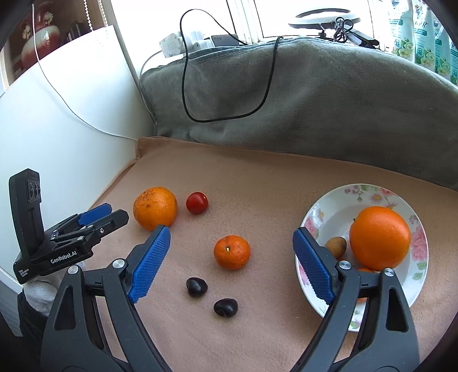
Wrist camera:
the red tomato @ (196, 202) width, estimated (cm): 3.3
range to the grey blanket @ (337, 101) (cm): 17.2
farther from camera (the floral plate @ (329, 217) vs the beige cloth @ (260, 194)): beige cloth
